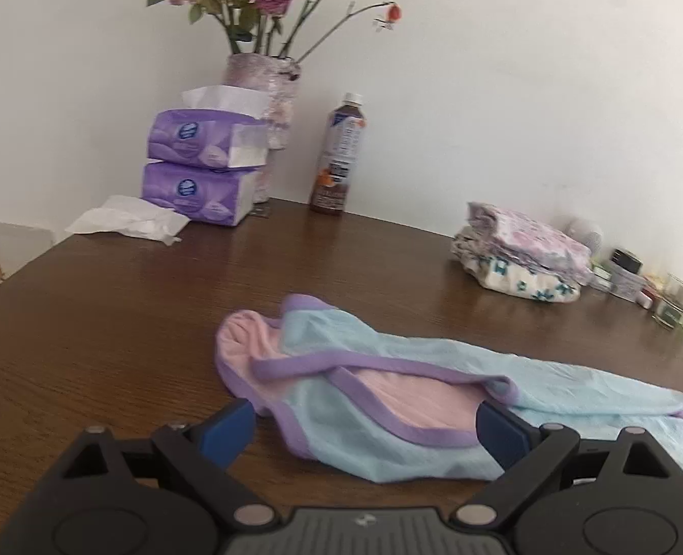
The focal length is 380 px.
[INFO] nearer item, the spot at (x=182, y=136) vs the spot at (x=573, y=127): spot at (x=182, y=136)
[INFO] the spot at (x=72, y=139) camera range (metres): 0.63
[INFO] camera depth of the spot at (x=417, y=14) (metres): 0.56
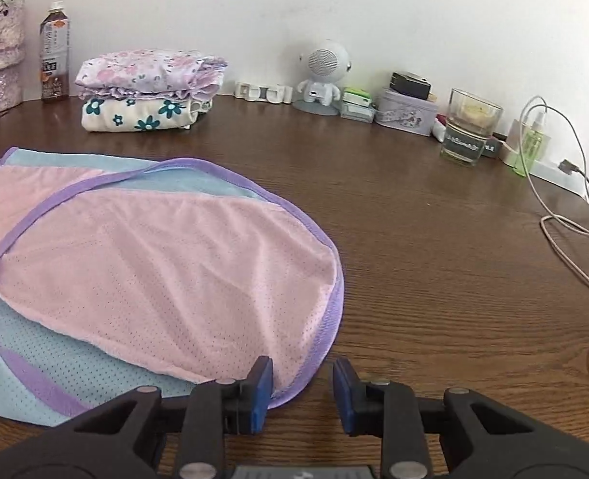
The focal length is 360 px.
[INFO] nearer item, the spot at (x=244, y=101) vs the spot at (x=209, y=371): spot at (x=209, y=371)
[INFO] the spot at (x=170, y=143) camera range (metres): 0.40
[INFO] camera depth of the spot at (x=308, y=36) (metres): 0.59
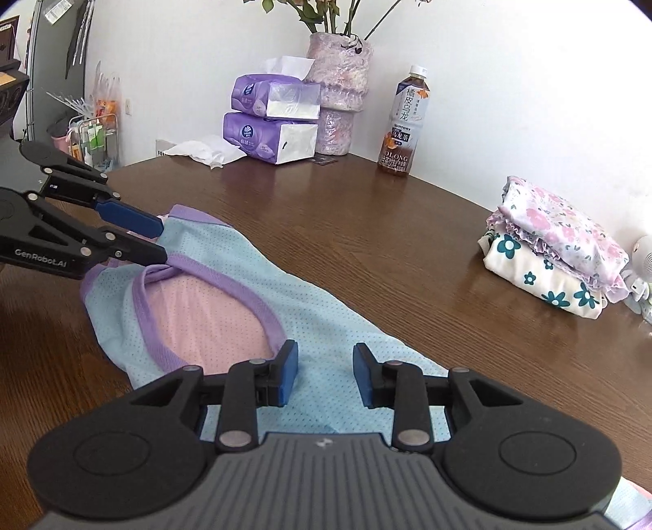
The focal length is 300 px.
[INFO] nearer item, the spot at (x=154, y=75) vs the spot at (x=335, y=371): spot at (x=335, y=371)
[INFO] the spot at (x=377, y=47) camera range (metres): 0.48
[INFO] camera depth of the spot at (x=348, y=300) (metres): 0.23
